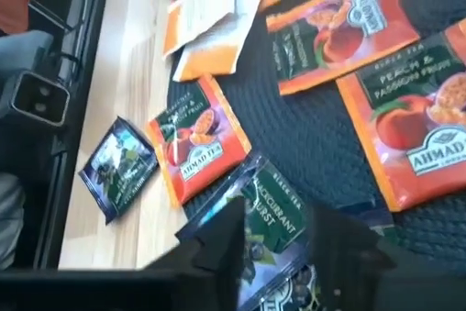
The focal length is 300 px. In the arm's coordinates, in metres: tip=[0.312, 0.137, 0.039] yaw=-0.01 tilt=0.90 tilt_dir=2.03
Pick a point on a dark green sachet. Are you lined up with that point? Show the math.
Dark green sachet: pixel (273, 240)
Going straight down, the gripper lands at: (317, 233)
Gap right in the picture ≈ -0.023 m
Gap up in the picture ≈ -0.002 m
Picture right, in the arm's axes = (cos(yaw), sin(yaw)) = (cos(-0.01), sin(-0.01)) = (1.000, -0.010)
Picture up, in the arm's axes = (-sin(yaw), cos(yaw)) = (0.010, 1.000)
Move = gap right * picture right + gap up * picture up = -0.023 * (1.000, -0.010) + (-0.002) * (0.010, 1.000) = (-0.023, -0.002) m
Target = tip + move = (0.312, 0.137) + (-0.023, -0.002) = (0.289, 0.135) m
Length of the move = sqrt((-0.023)^2 + (-0.002)^2) = 0.023 m
Lined up (within 0.02 m)? 0.023 >= 0.02, so no
